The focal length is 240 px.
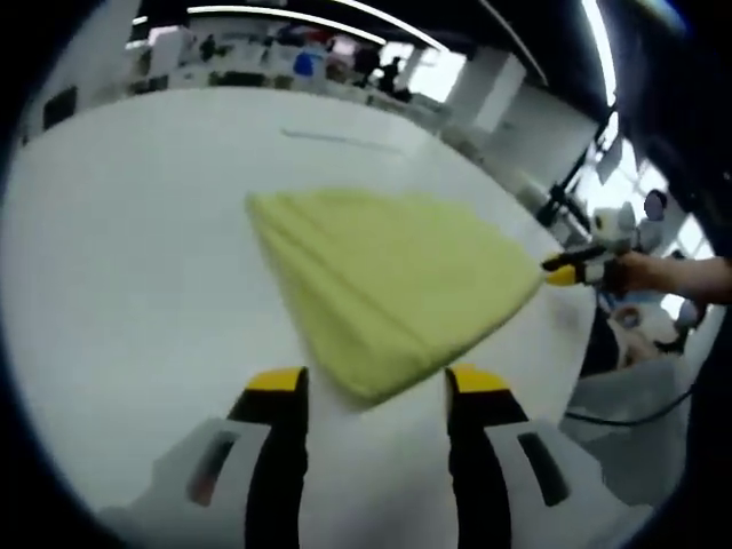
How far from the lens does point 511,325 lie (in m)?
0.236

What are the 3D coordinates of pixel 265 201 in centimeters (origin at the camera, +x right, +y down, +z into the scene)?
(-10.8, -6.5, 21.7)

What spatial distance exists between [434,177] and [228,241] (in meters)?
0.428

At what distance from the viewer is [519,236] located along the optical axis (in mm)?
464

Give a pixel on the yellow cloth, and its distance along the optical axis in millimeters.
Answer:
(395,275), 213 millimeters

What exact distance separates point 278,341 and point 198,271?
8.1 centimetres

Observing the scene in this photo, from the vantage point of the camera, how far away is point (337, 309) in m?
0.164

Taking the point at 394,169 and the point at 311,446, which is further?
the point at 394,169

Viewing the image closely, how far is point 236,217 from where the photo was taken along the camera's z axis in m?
0.193

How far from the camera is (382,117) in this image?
86.1cm

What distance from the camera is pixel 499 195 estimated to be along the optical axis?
656 mm

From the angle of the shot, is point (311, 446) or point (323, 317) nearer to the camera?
point (311, 446)

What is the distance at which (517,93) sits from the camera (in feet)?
11.257

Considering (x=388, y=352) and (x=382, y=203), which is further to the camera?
(x=382, y=203)

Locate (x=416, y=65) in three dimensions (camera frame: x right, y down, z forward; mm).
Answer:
(1012, -4880, 4312)

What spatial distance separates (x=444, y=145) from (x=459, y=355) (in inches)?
36.64

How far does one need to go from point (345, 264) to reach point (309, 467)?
0.150 meters

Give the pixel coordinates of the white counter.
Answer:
(126, 229)

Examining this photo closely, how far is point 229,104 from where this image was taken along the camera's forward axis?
43.6cm
